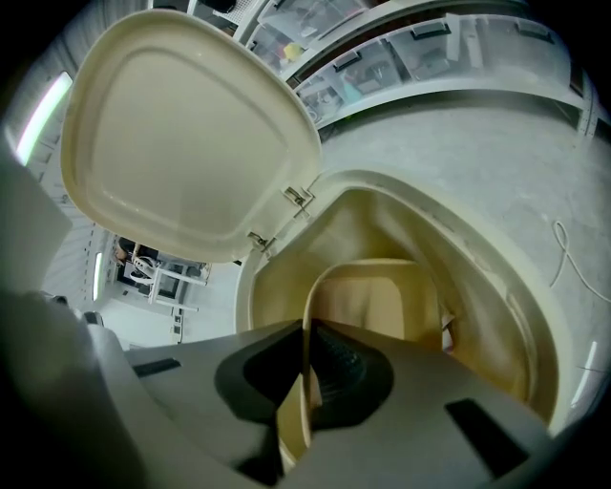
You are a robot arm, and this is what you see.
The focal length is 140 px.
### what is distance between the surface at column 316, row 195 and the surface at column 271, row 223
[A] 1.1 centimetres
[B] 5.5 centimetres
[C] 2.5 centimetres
B

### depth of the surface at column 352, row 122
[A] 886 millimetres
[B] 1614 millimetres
A

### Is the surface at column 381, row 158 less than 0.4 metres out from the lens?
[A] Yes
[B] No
B

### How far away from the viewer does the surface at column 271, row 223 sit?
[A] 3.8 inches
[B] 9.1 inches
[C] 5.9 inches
C

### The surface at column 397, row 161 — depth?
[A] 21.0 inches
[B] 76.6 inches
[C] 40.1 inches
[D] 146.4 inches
A

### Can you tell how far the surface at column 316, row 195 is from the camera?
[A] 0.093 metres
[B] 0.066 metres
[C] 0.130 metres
C

